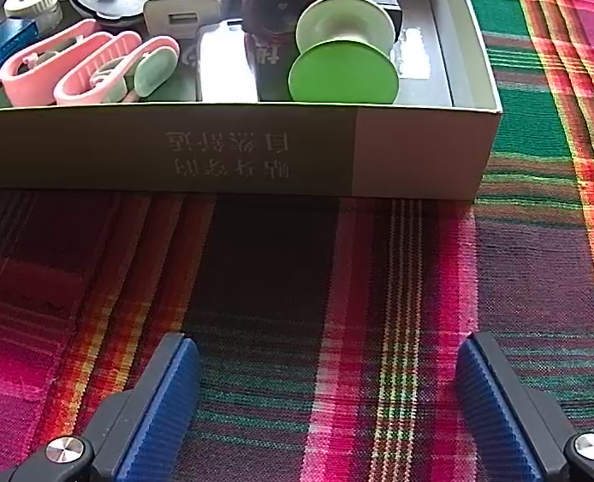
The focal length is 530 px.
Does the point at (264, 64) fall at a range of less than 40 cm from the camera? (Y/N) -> Y
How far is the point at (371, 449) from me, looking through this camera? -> Maybe 11.2 cm.
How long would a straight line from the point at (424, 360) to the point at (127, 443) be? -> That's roughly 7.4 cm.
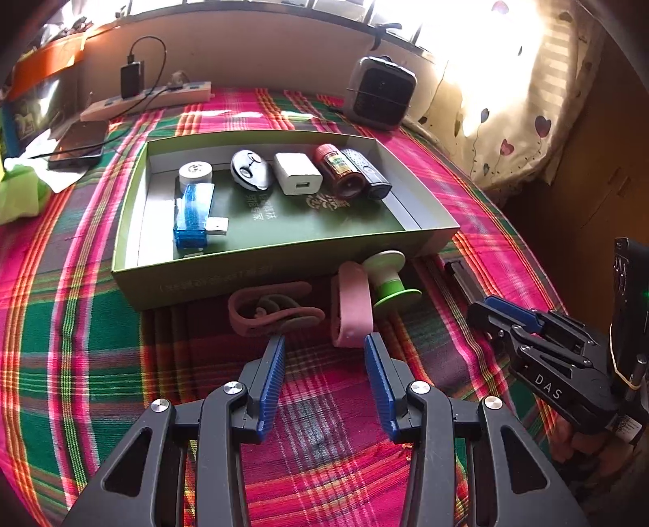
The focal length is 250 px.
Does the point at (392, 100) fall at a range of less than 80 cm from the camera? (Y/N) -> Y
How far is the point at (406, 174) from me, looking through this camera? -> Maybe 22.4 cm.
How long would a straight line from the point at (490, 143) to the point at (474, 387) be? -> That's roughly 62.3 cm.
